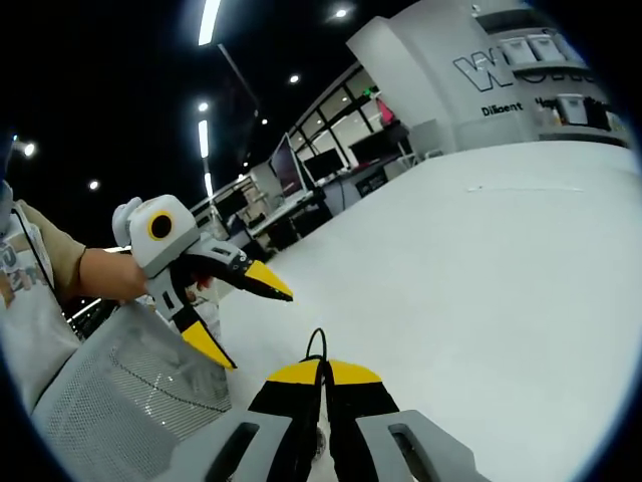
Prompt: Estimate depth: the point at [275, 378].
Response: 7.6 centimeters

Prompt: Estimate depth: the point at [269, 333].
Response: 29.0 centimeters

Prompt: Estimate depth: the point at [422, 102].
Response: 151.2 centimeters

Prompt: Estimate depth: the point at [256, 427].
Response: 4.5 centimeters

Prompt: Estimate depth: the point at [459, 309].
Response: 16.8 centimeters

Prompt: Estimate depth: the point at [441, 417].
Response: 9.5 centimeters

